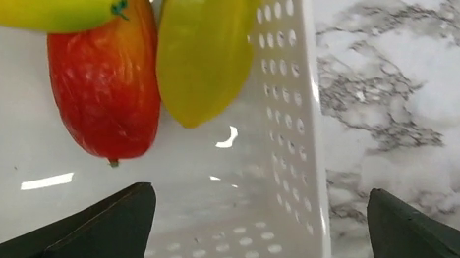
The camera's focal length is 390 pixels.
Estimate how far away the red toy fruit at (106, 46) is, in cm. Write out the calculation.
Actual size ≈ 5.0 cm
Opposite edges: (48, 50), (155, 44)
Apparent size = √((155 − 48)² + (50 − 44)²) = 107 px
Distance from the camera = focal length × actual size ÷ apparent size = 390 × 5.0 ÷ 107 = 18.2 cm
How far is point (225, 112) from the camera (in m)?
0.258
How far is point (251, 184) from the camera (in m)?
0.277
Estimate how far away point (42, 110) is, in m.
0.225
